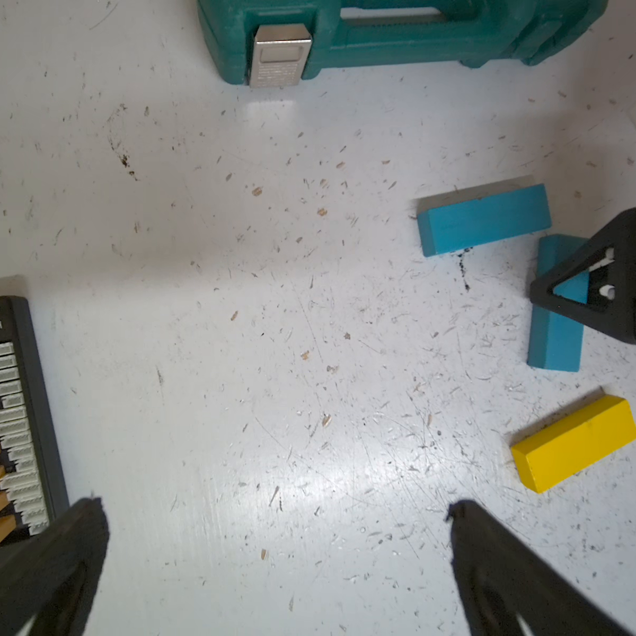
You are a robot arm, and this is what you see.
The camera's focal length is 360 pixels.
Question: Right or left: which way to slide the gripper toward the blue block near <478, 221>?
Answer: right

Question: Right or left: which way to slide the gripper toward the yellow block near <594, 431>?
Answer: right

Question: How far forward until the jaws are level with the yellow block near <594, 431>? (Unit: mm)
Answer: 135 mm

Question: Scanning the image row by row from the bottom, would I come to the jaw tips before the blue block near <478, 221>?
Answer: yes

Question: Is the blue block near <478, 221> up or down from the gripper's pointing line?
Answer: up

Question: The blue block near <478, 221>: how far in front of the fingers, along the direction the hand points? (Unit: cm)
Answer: 18.0 cm

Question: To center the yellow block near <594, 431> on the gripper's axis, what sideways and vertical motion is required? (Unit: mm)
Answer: right 234 mm, down 101 mm

